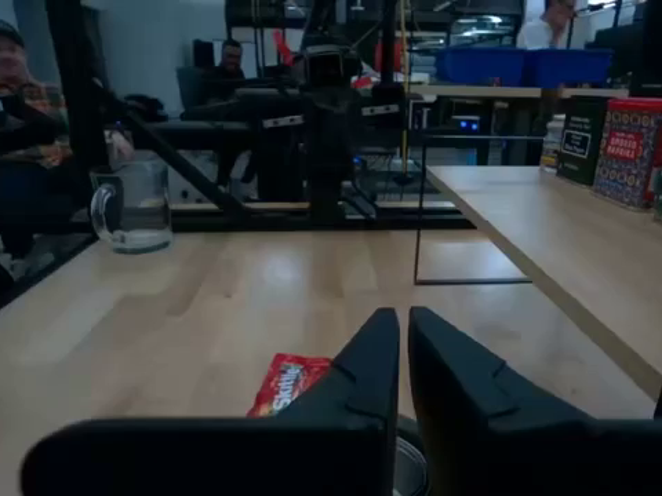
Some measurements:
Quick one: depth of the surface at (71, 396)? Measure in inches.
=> 14.6 in.
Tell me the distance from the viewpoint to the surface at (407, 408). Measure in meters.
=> 0.348 m.
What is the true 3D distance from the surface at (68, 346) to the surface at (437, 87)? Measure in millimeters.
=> 2261 mm.
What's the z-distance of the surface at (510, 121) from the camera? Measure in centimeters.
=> 251.0 cm.
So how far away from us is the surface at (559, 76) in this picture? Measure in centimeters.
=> 241.4 cm.
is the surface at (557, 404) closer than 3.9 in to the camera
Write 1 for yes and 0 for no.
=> 1
